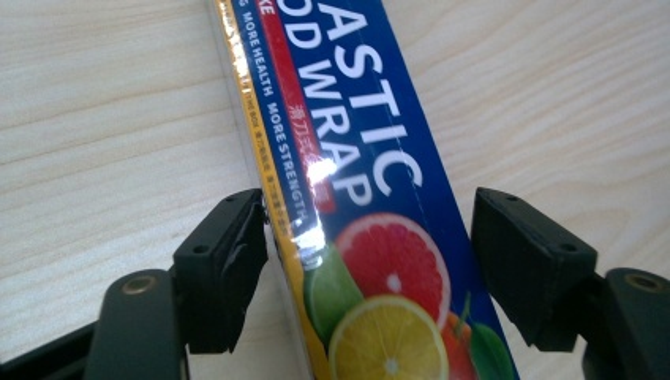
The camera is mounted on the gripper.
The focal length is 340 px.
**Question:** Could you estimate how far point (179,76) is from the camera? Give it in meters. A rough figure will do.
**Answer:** 0.14 m

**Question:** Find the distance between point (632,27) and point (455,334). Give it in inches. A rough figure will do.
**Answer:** 9 in

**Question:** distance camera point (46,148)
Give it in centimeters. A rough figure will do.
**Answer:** 13 cm

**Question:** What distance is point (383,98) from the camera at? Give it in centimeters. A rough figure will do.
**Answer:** 9 cm

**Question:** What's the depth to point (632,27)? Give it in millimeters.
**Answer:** 198 mm

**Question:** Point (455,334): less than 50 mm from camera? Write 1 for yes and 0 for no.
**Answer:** 0

